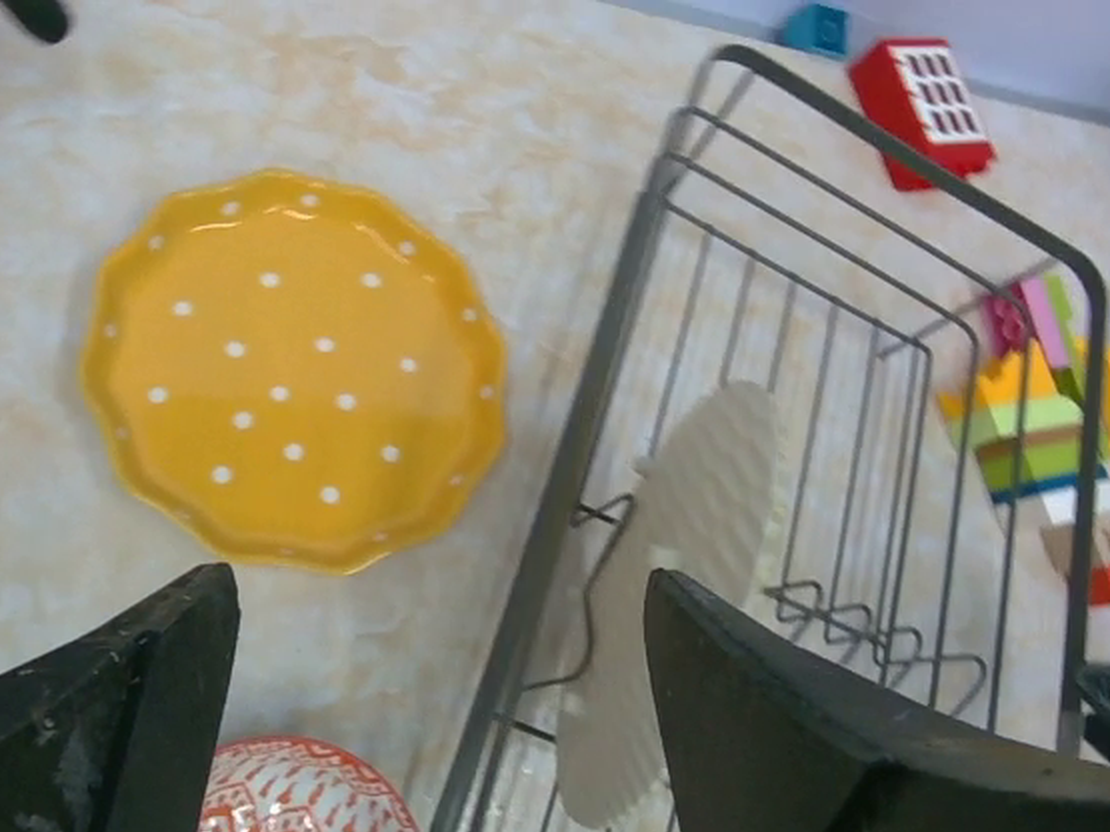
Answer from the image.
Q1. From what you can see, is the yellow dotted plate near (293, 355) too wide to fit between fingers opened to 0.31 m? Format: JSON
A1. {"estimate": false}

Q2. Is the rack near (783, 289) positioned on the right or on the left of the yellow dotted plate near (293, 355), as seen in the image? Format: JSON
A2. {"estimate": "right"}

